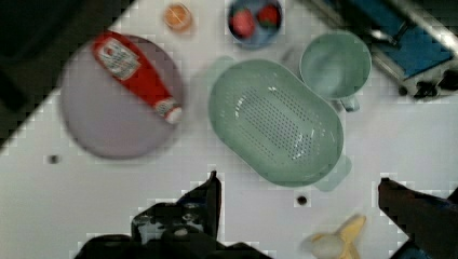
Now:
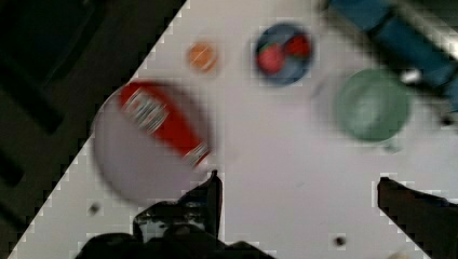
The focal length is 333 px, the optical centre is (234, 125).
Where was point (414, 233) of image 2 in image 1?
on the gripper
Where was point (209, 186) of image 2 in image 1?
on the gripper
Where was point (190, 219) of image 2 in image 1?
on the gripper
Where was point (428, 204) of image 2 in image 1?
on the gripper
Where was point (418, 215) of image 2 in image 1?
on the gripper
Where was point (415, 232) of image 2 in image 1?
on the gripper
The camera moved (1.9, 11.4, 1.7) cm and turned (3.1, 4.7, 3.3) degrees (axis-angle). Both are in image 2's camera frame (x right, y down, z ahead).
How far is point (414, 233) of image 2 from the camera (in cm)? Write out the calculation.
Same point in image 1: it moves with the camera, so can't triangulate
Estimated depth ≈ 14.0 cm
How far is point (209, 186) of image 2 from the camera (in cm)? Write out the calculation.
Same point in image 1: it moves with the camera, so can't triangulate
Estimated depth ≈ 14.2 cm
